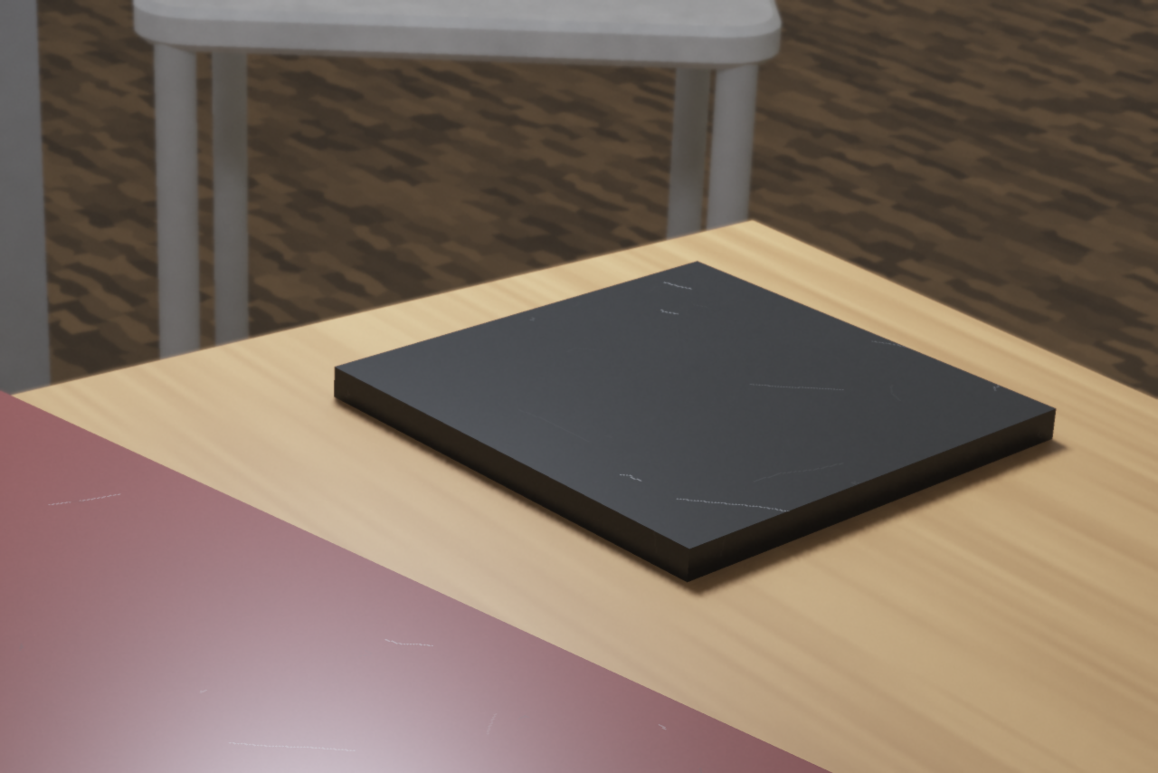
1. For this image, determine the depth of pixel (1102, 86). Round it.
11 feet
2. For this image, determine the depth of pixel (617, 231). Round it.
9 feet
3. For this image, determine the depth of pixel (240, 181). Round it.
7 feet
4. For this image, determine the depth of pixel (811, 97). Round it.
11 feet
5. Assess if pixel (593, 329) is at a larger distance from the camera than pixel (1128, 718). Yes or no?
Yes
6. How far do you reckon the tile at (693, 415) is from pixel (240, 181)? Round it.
6 feet
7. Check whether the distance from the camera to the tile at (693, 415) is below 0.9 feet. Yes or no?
No
